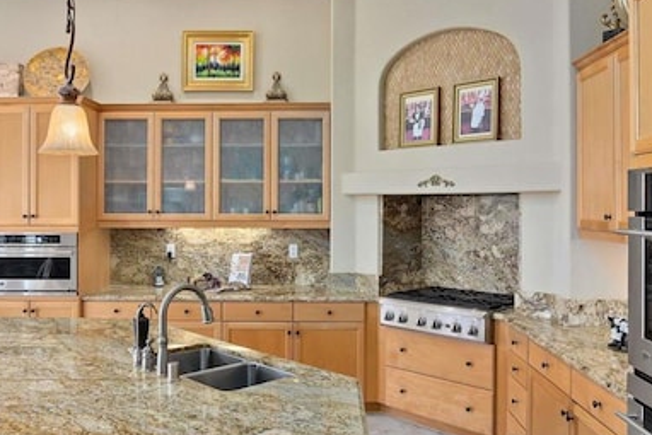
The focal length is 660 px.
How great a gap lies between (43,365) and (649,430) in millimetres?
2273

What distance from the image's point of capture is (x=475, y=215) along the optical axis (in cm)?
483

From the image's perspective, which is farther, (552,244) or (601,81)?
(552,244)

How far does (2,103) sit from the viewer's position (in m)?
5.06

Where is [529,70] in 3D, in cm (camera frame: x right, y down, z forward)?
(126, -91, 411)

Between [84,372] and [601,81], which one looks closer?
[84,372]

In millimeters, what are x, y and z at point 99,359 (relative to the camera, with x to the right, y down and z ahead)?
(-965, 605, 2795)

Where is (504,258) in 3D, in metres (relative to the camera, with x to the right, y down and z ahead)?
(1.25, 0.29, 4.62)

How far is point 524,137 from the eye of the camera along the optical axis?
13.6ft

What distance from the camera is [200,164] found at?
5.31 metres

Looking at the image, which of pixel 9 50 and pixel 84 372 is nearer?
pixel 84 372

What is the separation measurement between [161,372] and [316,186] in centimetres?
292

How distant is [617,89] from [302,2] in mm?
3044

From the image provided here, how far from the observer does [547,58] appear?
4032 mm

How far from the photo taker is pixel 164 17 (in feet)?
18.2

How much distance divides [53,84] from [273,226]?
7.27 feet

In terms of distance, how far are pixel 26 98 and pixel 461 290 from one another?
3614 mm

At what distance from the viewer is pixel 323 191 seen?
5.27m

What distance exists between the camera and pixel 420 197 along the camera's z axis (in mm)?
5257

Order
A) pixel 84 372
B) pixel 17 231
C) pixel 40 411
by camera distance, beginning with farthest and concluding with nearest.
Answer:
1. pixel 17 231
2. pixel 84 372
3. pixel 40 411

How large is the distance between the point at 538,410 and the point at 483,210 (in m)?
1.74

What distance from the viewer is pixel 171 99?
5.43m

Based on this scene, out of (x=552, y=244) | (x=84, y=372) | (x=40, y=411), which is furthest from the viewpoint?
(x=552, y=244)
